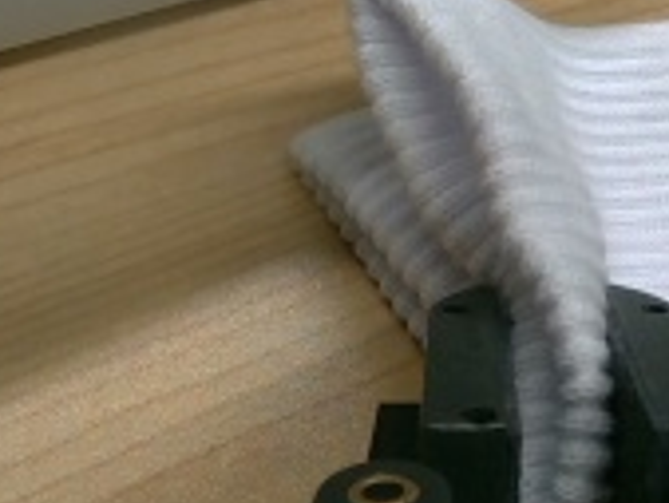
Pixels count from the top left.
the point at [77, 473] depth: 14.4 centimeters
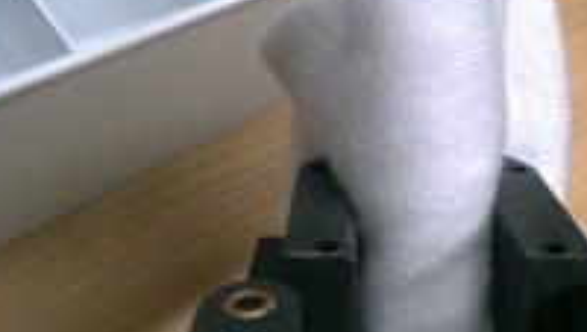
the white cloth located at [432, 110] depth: 8.6 centimeters
